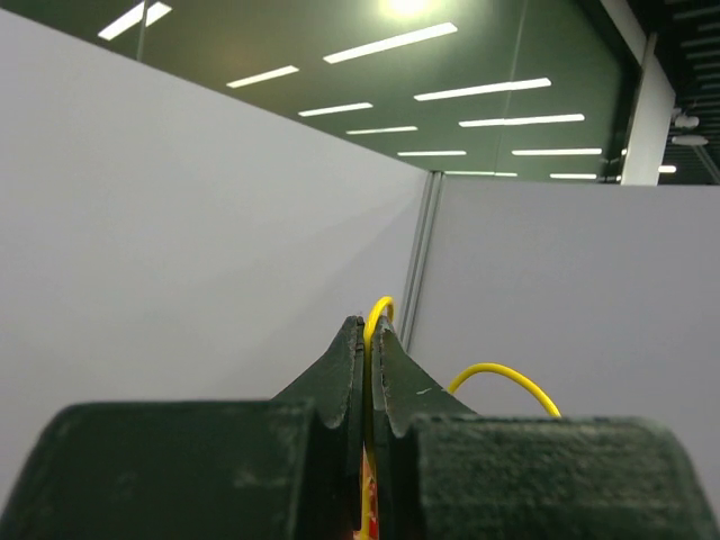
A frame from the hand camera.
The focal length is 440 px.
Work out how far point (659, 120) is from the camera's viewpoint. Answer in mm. approximately 2703 millimetres
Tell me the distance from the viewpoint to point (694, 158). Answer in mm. approximately 3452 millimetres
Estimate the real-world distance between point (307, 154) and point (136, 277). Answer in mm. approximately 358 millimetres
